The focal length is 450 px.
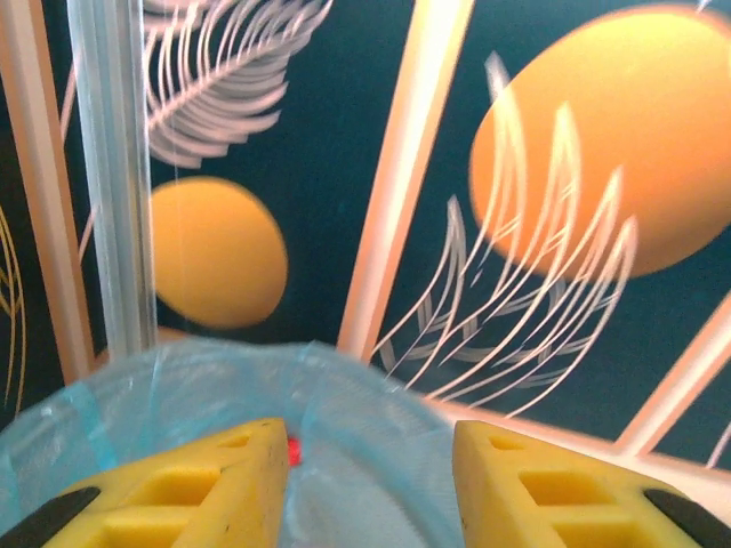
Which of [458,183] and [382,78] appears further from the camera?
[458,183]

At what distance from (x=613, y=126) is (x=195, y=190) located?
0.38 m

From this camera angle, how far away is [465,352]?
49.8cm

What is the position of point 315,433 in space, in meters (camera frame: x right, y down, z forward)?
(-0.032, 0.107, 0.307)

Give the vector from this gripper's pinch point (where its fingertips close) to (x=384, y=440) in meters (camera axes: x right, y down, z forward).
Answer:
(0.012, 0.069, 0.191)

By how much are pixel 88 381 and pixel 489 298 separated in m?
0.35

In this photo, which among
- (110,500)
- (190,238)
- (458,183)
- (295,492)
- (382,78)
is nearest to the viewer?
(110,500)

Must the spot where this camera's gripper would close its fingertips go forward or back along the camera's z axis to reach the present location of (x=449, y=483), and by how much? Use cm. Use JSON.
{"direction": "forward", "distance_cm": 16.8}

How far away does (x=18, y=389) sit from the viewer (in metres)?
0.39

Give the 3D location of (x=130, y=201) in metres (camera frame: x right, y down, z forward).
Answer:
(-0.226, -0.073, 0.436)

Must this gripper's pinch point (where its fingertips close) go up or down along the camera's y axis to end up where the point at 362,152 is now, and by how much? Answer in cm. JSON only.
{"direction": "up", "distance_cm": 14.5}

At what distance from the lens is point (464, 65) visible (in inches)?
14.00

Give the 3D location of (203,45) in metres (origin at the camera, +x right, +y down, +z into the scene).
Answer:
(-0.133, -0.194, 0.374)

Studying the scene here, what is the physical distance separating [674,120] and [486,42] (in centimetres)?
16.2

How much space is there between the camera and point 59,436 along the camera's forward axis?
23.2 centimetres

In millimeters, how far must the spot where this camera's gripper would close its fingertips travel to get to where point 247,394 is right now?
218

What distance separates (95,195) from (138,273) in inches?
3.87

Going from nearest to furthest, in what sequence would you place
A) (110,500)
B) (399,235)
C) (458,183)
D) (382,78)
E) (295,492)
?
1. (110,500)
2. (295,492)
3. (382,78)
4. (458,183)
5. (399,235)

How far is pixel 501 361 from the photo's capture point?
49.8 centimetres

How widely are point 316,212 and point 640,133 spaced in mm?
285

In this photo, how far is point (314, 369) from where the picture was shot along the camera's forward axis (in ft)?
0.99

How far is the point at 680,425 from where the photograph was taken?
507mm

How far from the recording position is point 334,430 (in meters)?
0.30

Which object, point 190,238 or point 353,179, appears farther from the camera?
point 190,238

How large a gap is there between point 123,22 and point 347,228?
253 millimetres

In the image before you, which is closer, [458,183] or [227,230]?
[458,183]

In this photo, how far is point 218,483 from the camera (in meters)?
0.07
